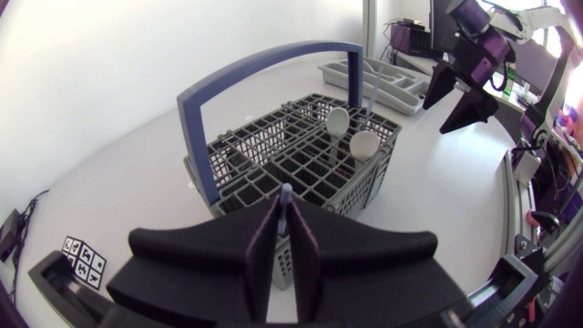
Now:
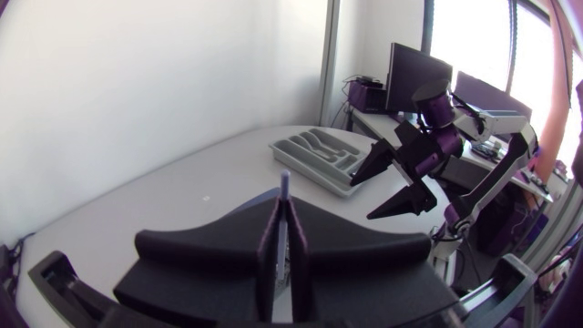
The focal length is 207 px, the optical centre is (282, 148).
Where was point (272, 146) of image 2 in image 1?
[322, 67]
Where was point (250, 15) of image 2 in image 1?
out of view
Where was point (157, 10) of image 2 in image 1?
out of view
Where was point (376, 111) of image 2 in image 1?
[421, 54]
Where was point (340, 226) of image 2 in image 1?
on the gripper
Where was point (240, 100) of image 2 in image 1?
[281, 31]
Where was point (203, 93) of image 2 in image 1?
[241, 20]
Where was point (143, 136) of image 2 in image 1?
[175, 64]
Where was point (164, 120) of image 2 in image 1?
[199, 47]
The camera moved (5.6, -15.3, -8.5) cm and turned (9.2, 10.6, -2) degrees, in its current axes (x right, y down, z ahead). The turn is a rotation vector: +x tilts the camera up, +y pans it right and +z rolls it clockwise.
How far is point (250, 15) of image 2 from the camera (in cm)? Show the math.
Same point in image 1: out of view, so can't triangulate
Depth by eye ≈ 77.8 cm
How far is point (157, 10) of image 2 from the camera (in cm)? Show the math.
Same point in image 1: out of view, so can't triangulate
Depth by eye ≈ 47.2 cm
